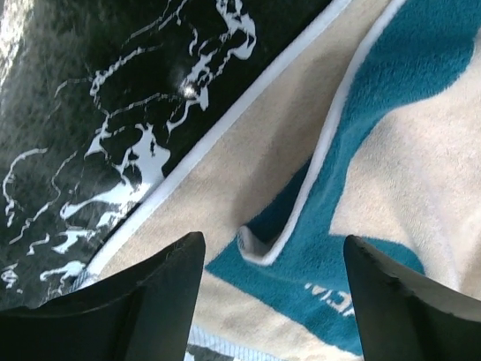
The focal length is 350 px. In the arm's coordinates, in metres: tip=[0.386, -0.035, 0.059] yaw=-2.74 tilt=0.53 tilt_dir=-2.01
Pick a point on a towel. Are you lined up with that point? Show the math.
Towel: at (415, 146)
Where the gripper would land: (241, 194)
Gap right in the picture ≈ 0.105 m
Gap up in the picture ≈ 0.016 m
Picture right, in the arm's axes = (cos(yaw), sin(yaw)) = (cos(-2.74), sin(-2.74)) = (-0.920, -0.391)
Picture up, in the arm's axes = (-sin(yaw), cos(yaw)) = (0.391, -0.920)
Move = gap right × picture right + gap up × picture up = 0.105 × (-0.920, -0.391) + 0.016 × (0.391, -0.920) = (-0.090, -0.056) m
Target = tip + move = (0.386, -0.035) + (-0.090, -0.056) = (0.296, -0.091) m
Length of the move = √((-0.090)² + (-0.056)²) = 0.106 m
Lined up (within 0.02 m)? 0.106 ≥ 0.02, so no
